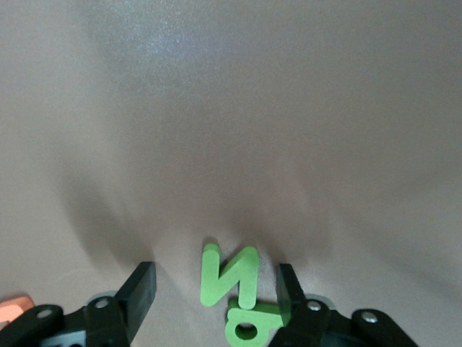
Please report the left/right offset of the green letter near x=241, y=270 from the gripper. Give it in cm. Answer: right 1.5 centimetres
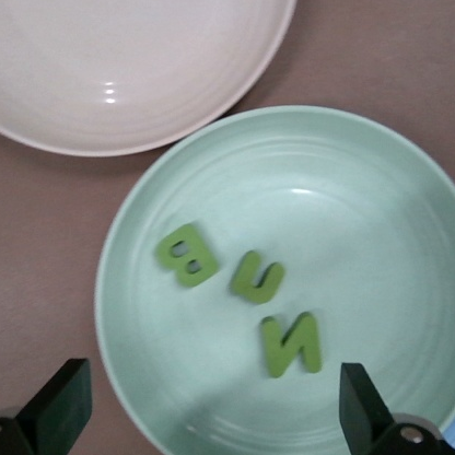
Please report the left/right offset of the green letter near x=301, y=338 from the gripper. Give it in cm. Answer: right 4.1 centimetres
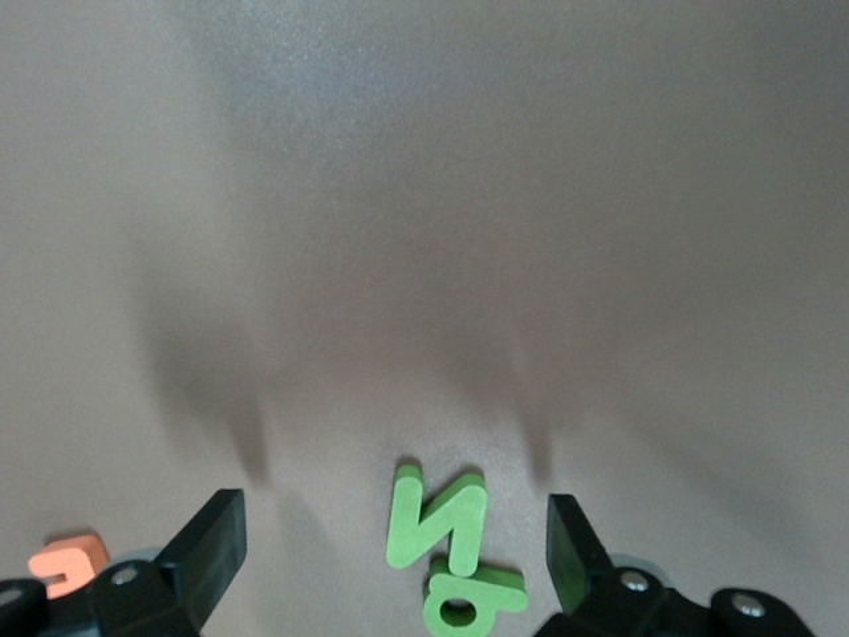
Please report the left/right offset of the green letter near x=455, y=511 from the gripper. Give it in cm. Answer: right 1.9 centimetres
